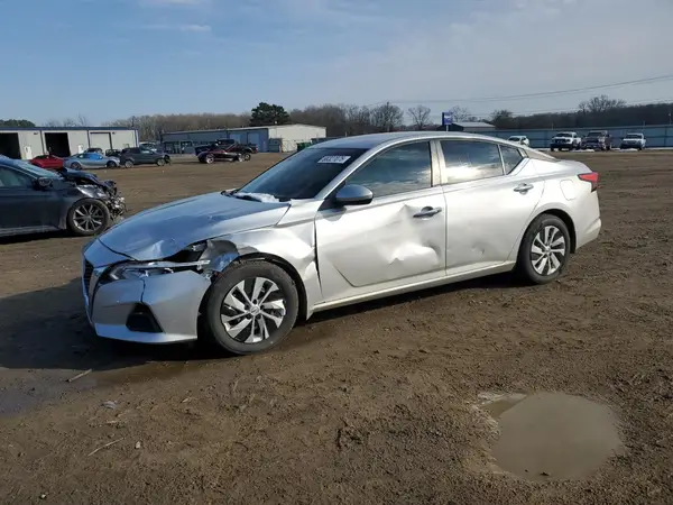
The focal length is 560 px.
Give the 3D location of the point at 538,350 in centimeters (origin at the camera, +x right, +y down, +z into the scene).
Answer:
(153, 74, 423)

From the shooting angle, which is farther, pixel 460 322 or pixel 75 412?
pixel 460 322

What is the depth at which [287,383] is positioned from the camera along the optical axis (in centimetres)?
384

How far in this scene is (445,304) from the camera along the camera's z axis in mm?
5402

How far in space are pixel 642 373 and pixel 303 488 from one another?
2.51 m

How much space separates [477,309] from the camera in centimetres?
525

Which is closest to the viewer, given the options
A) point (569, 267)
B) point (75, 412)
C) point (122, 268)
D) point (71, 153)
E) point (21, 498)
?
point (21, 498)

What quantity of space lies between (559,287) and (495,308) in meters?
0.99

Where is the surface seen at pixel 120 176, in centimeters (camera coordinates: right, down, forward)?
(-1341, -470, 3478)

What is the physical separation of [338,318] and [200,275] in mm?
1507

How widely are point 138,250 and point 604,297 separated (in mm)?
4264

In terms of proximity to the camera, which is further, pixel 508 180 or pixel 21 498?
pixel 508 180

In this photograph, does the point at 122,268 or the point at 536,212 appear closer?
the point at 122,268

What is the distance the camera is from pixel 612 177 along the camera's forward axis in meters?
19.4

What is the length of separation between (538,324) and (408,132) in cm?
219

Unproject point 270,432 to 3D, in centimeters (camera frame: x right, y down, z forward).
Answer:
(-38, 103, 320)

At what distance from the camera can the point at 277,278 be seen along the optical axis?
433 cm

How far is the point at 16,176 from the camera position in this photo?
9.63 meters

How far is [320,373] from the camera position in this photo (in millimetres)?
3986

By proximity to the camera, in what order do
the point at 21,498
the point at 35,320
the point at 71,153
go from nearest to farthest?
the point at 21,498 < the point at 35,320 < the point at 71,153

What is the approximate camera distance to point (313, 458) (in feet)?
9.62

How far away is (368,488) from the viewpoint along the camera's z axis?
265cm

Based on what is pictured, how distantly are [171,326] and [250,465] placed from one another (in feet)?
4.89
